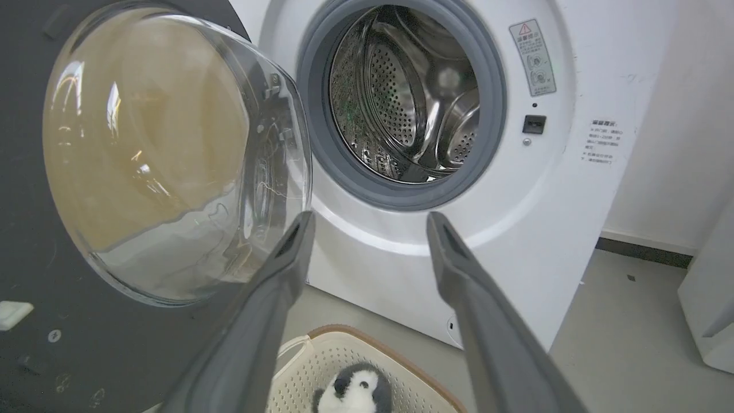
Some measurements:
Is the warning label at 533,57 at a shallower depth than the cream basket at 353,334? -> Yes.
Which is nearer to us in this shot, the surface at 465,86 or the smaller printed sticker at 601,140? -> The smaller printed sticker at 601,140 is closer to the camera.
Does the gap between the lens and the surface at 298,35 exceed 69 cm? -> No.
